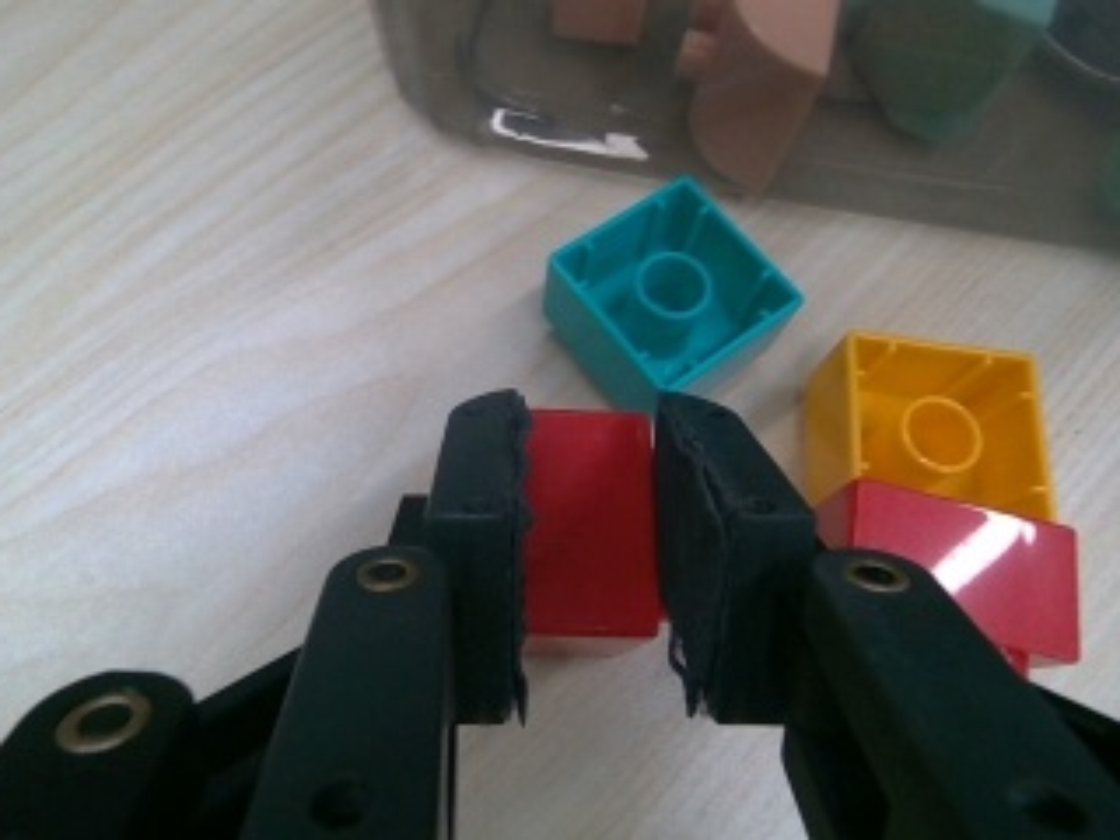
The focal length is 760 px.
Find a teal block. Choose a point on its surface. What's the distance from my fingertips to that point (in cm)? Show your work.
Where the fingertips would meet: at (588, 471), depth ≈ 11.4 cm
Teal block: at (670, 302), depth ≈ 13.9 cm
Ahead = object depth − fingertip depth = 13.9 − 11.4 = 2.5 cm
Right of the fingertips ≈ 1.7 cm
Down from the fingertips ≈ -2.9 cm
Total distance = √(ahead² + right² + down²) = √(2.5² + 1.7² + (-2.9)²) = 4.2 cm
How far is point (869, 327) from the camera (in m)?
0.15
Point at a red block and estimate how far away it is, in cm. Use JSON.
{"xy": [593, 610], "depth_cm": 9.4}
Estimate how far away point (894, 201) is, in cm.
15.9
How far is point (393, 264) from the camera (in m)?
0.15
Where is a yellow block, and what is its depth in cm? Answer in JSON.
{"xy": [925, 421], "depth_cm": 12.7}
